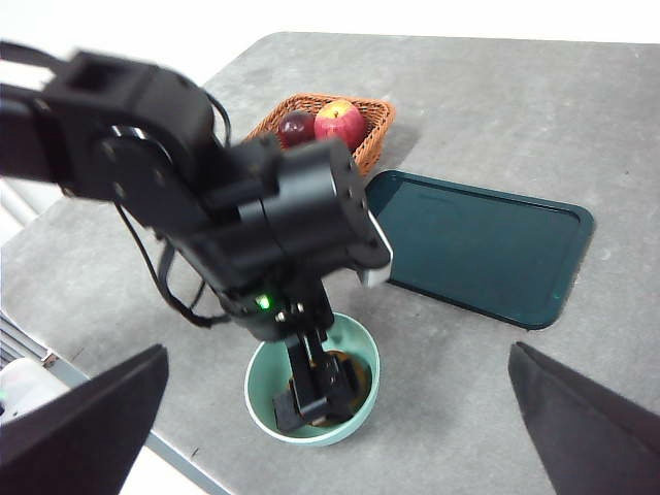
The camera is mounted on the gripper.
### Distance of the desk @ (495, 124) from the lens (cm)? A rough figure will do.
Its depth is about 64 centimeters.

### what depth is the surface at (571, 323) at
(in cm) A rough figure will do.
It's 43 centimeters away.

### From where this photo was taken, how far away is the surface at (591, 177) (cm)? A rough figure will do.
The depth is 54 centimeters.

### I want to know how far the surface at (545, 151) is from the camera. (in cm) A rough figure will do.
The camera is 58 centimeters from the surface at (545, 151).

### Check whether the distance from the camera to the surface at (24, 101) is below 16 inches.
Yes.

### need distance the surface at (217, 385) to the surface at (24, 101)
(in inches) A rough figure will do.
Approximately 14 inches.

